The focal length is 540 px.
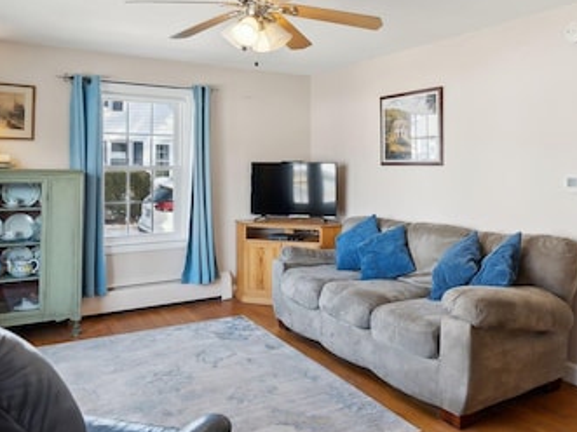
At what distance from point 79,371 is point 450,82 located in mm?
3292

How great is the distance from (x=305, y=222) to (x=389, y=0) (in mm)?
2512

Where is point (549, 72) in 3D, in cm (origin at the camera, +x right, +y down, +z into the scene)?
(168, -92, 326)

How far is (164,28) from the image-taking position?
13.1 feet

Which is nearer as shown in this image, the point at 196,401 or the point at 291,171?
the point at 196,401

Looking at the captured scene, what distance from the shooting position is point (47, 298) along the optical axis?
4541mm

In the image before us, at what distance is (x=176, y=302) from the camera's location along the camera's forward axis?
5.47 m

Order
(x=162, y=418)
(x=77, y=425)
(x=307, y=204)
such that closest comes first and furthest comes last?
(x=77, y=425) → (x=162, y=418) → (x=307, y=204)

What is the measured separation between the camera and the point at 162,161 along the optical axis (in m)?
5.40

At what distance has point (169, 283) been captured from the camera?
5.44m

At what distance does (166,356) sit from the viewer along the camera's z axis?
157 inches

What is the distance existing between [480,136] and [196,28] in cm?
214

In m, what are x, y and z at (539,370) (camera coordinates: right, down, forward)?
(1.42, 0.86, 3.00)

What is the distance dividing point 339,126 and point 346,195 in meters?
0.73

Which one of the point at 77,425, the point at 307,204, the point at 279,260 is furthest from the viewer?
the point at 307,204

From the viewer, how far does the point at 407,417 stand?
9.72ft

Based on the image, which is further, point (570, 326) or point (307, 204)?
point (307, 204)

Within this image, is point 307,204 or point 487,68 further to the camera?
point 307,204

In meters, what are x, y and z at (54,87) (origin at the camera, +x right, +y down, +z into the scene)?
(-1.95, -1.11, 4.79)

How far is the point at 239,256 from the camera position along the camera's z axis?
545 cm

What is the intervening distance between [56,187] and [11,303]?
954 mm

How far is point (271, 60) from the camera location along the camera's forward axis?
5.06 m

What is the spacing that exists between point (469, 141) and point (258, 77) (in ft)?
8.42
